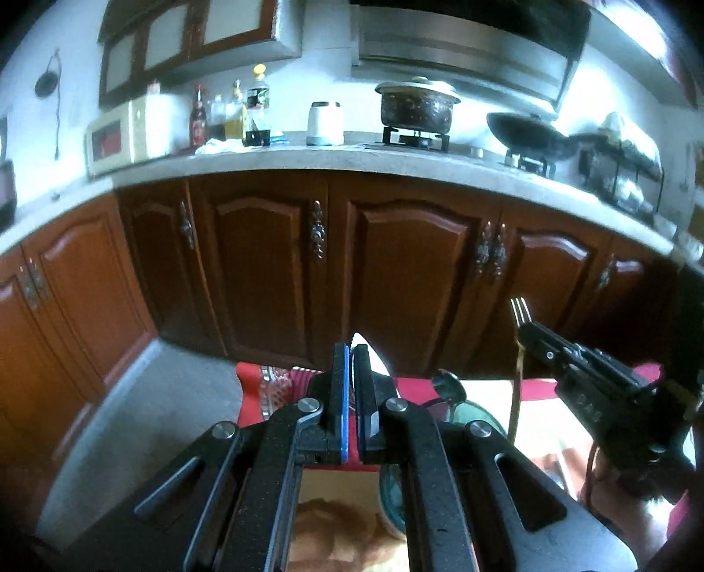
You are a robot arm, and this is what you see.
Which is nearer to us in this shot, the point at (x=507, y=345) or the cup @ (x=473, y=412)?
The closer one is the cup @ (x=473, y=412).
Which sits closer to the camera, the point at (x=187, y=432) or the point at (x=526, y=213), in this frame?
The point at (x=526, y=213) is closest.
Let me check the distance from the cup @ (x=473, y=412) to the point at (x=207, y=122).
It's about 1119 mm.
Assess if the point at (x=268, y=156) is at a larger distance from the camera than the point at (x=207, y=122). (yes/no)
no
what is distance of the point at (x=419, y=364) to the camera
813 mm or so.
